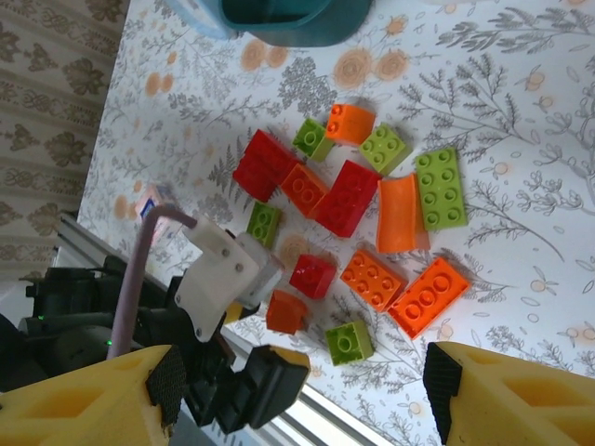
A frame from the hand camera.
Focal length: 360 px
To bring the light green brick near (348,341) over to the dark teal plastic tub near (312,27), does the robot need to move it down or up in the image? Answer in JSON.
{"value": "up"}
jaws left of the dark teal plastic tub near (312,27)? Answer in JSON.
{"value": true}
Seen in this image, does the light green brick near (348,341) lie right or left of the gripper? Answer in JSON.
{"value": "right"}
